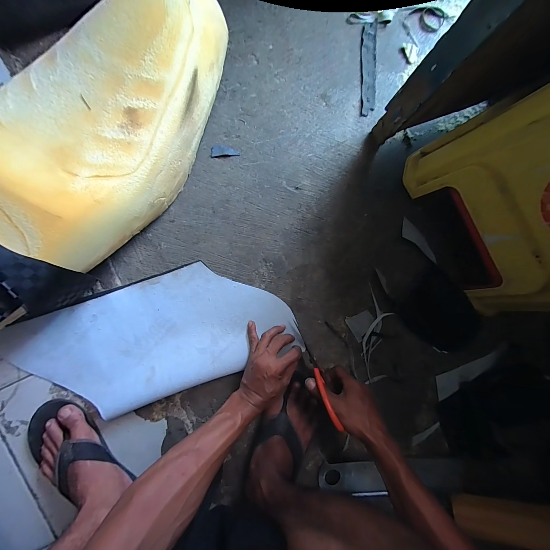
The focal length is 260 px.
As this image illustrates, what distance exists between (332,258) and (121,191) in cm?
39.7

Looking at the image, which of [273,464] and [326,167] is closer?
[273,464]

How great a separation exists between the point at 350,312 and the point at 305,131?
15.31 inches

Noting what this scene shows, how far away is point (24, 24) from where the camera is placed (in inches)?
18.30

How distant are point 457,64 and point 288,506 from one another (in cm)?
63.5

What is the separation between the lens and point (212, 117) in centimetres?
51.3

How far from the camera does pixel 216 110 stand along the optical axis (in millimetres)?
513

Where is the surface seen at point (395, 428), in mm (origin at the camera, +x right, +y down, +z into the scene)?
(249, 318, 528)

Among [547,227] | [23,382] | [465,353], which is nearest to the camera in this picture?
[547,227]

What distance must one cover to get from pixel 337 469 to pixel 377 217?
0.544 metres

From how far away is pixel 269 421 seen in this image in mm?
477

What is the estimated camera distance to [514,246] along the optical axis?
0.397m

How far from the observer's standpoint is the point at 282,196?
1.731 feet

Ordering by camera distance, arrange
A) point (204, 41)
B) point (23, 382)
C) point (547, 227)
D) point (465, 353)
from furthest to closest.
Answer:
point (465, 353) > point (23, 382) > point (204, 41) > point (547, 227)

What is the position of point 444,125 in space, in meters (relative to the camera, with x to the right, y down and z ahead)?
(0.367, -0.324, 0.551)

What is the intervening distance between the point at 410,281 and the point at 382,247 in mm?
93

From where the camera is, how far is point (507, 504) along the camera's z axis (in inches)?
22.43

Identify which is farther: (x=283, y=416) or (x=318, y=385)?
(x=283, y=416)

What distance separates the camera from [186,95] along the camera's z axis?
1.361 feet

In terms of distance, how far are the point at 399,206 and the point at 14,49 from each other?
79.8cm

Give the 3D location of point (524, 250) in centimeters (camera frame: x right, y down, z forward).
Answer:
(38.1, -3.8, 38.9)

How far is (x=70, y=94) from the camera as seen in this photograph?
1.230 ft

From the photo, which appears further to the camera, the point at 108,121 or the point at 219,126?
the point at 219,126
